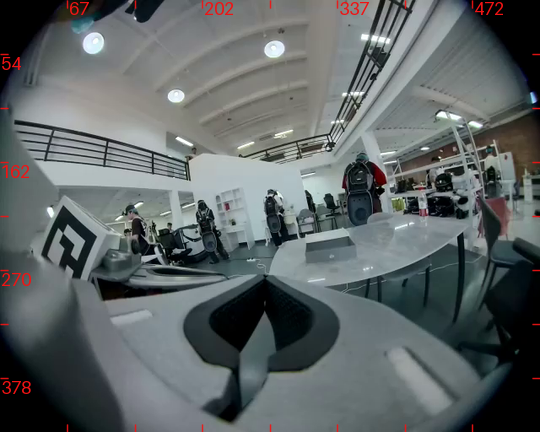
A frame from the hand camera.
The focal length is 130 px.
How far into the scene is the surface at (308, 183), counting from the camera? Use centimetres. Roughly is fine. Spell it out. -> five hundred eighty-seven centimetres
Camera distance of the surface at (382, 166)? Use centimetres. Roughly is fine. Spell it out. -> two hundred twenty-eight centimetres
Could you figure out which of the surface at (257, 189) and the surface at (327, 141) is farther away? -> the surface at (327, 141)
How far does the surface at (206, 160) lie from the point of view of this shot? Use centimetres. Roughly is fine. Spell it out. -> four hundred eighteen centimetres
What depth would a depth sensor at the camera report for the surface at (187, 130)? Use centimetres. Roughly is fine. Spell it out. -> four hundred seventy-three centimetres
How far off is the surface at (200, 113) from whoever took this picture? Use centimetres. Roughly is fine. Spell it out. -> four hundred seventy centimetres
